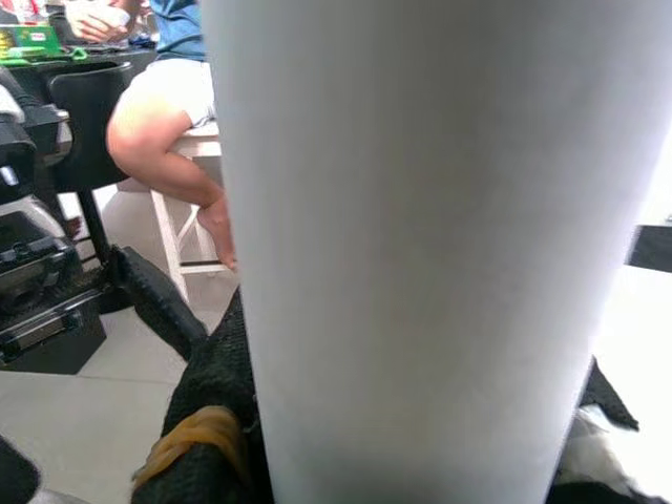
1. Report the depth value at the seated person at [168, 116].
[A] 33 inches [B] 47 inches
A
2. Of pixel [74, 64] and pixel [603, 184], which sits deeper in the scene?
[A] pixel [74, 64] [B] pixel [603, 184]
A
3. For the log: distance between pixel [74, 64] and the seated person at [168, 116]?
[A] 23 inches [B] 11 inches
B
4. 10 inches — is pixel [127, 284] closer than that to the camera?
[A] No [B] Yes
B
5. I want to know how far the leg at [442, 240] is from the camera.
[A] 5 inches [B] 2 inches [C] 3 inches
B
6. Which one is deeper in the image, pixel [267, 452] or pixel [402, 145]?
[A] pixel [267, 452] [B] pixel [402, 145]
A
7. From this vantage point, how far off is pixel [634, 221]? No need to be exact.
2 inches.
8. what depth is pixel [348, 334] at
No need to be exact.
2 inches.
